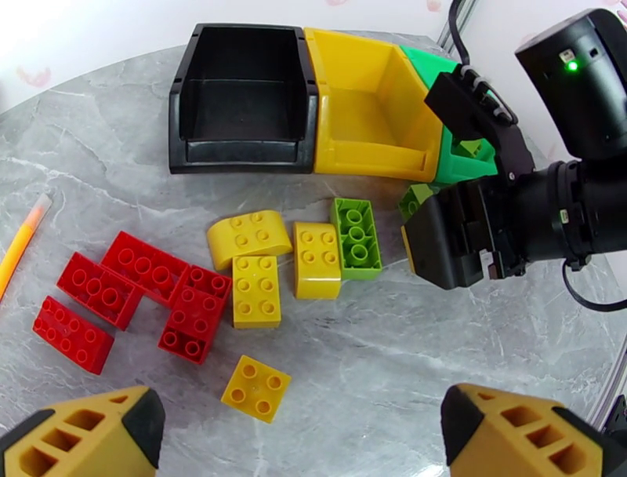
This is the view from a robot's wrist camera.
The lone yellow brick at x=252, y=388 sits 0.095 m from the gripper's fingertips.
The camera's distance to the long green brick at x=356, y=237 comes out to 0.264 m.
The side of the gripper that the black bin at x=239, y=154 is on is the left.
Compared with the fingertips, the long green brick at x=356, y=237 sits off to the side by 0.040 m to the right.
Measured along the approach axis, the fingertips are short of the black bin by 0.203 m.
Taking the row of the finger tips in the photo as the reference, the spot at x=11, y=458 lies below it.
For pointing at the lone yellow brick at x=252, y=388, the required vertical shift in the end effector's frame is down.
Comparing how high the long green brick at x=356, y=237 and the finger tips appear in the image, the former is higher.
